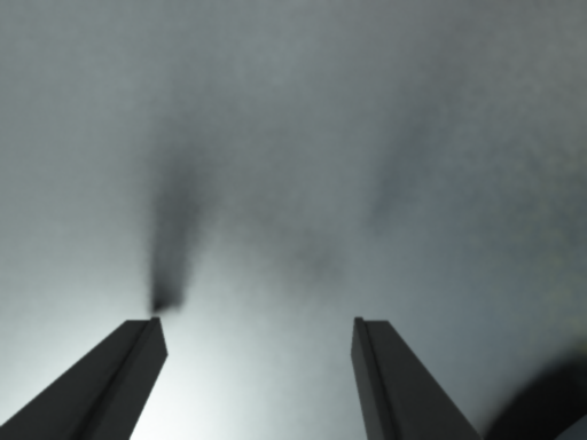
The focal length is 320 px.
Estimate the distance from the camera to the spot at pixel (x=283, y=105).
1. 9.0 centimeters
2. 32.9 centimeters
3. 17.2 centimeters
Answer: 1. 9.0 centimeters
How far away from the viewer does the spot at pixel (x=68, y=131) sit?
1. 4.2 centimeters
2. 8.0 centimeters
3. 2.2 centimeters
4. 1.2 centimeters
Answer: 2. 8.0 centimeters
Depth to the spot at pixel (x=53, y=55), please.
1. 12.9 centimeters
2. 7.6 centimeters
3. 4.5 centimeters
Answer: 2. 7.6 centimeters
